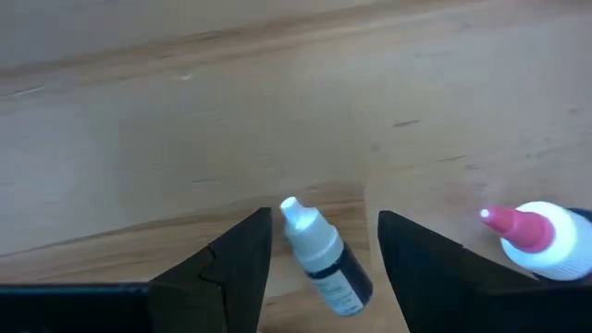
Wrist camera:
In the frame, are the jaws right or left of the red-tipped bottle at (x=536, y=242)?
[a] left
[b] right
Answer:
a
If the small white-capped dropper bottle at (x=323, y=262) stays put, which way does the red-tipped bottle at (x=536, y=242) go to reach it, right or left?
[a] right
[b] left
Answer:
b
